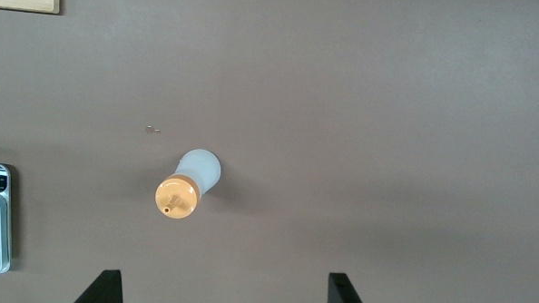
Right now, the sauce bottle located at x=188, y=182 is 28.2 cm from the gripper tips.
